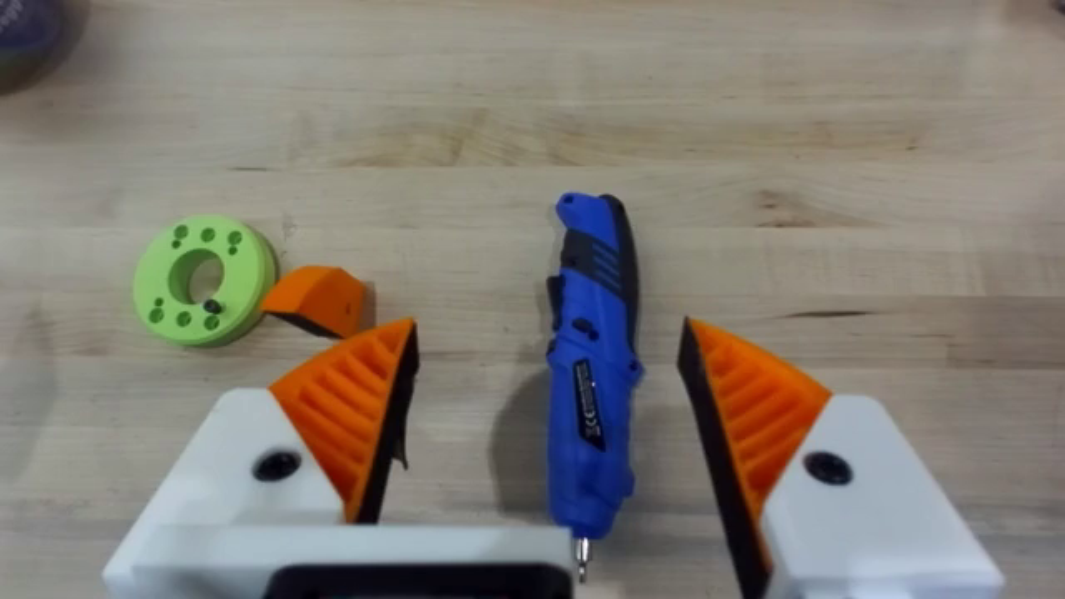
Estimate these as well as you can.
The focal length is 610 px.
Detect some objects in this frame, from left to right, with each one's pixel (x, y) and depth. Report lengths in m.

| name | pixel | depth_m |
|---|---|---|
| green plastic ring | [163, 305] | 0.386 |
| orange plastic part | [318, 300] | 0.342 |
| blue electric screwdriver | [594, 365] | 0.314 |

